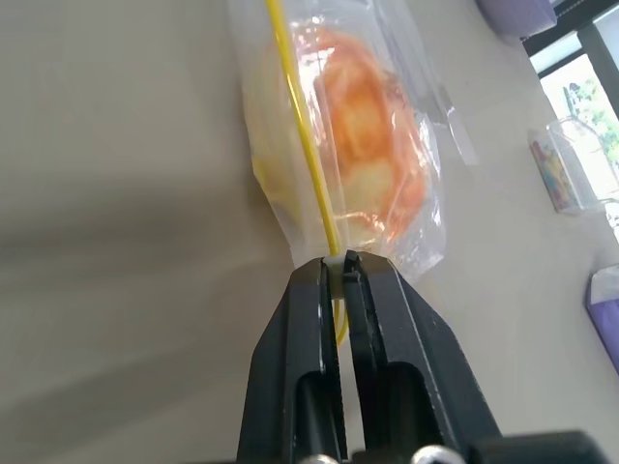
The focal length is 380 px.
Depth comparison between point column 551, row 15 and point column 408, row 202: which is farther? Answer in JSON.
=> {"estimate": "point column 551, row 15"}
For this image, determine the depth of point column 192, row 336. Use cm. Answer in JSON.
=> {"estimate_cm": 11.0}
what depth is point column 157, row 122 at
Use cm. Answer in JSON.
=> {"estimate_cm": 12.3}
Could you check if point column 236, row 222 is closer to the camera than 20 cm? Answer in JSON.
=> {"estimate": true}
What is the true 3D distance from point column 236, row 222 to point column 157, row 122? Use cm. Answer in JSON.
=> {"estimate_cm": 4.2}
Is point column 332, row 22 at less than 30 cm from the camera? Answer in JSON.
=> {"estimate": true}
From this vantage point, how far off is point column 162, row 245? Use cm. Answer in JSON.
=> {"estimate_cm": 11.2}
